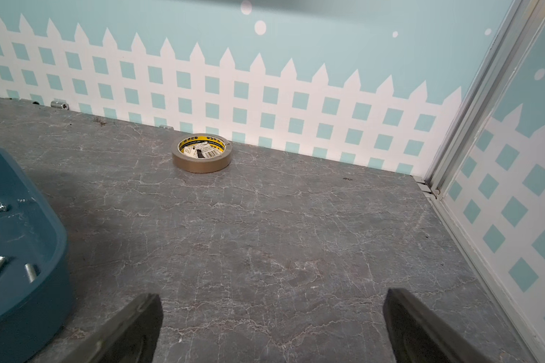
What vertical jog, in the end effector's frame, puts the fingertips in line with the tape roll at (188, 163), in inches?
Down: 3 inches.

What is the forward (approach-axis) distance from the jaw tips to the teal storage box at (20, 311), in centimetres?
3 centimetres.

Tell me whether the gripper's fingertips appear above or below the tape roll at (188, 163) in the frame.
Below.

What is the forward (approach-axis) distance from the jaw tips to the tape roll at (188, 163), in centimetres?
29 centimetres.

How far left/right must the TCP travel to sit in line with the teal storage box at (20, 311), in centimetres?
Left: 15 centimetres.

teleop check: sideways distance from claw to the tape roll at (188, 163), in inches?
Left: 5 inches.

